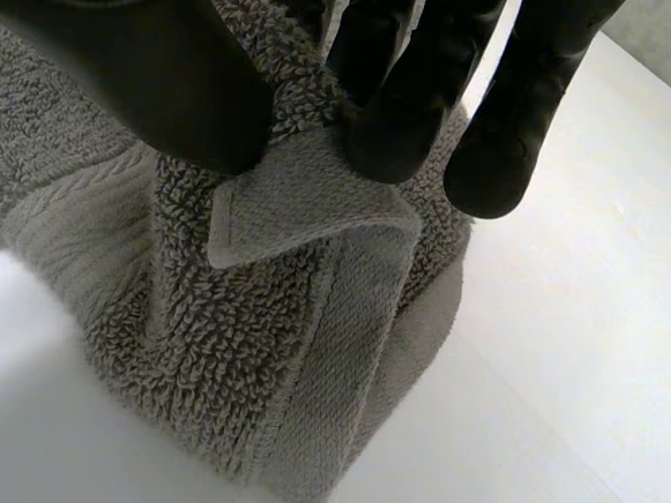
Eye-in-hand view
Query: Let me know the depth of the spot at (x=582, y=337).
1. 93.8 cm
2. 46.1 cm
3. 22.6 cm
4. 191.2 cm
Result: 3
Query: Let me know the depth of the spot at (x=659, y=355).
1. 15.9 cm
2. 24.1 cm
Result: 2
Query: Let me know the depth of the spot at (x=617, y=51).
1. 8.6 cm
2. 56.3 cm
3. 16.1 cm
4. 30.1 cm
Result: 2
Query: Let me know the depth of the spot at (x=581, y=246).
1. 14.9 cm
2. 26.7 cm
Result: 2
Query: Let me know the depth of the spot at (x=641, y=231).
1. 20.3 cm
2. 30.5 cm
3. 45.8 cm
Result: 2
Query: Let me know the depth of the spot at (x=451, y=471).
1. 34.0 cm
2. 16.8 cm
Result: 2
